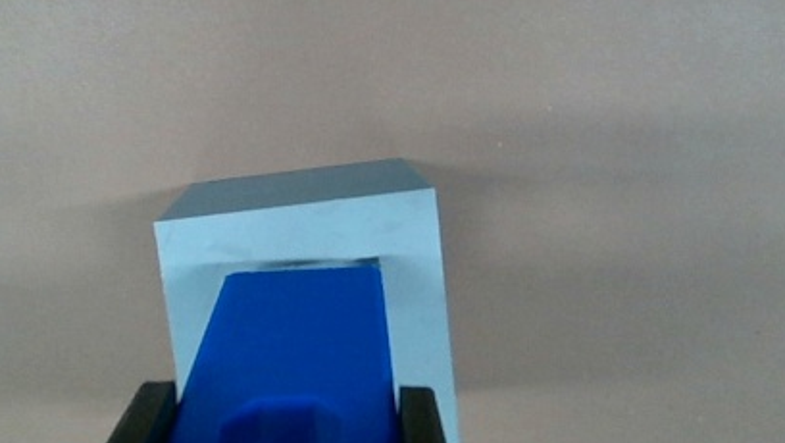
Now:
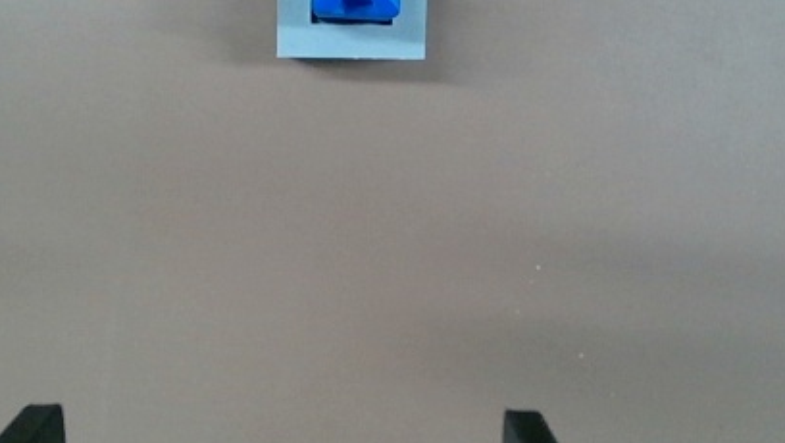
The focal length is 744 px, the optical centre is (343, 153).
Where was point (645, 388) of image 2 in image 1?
out of view
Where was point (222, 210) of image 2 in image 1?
out of view
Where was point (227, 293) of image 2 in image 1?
out of view
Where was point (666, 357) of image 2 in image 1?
out of view
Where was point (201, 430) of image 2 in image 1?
out of view
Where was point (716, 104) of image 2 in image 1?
out of view
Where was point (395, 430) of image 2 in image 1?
out of view
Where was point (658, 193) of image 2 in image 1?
out of view
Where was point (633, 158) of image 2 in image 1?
out of view
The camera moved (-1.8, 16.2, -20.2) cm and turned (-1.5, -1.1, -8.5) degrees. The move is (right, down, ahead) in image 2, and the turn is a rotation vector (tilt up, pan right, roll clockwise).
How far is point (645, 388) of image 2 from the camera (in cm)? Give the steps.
Match in image 1: out of view, so can't triangulate
Depth by eye ≈ 57.3 cm
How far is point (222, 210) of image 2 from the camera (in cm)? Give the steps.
Match in image 1: out of view, so can't triangulate
Depth by eye ≈ 54.5 cm
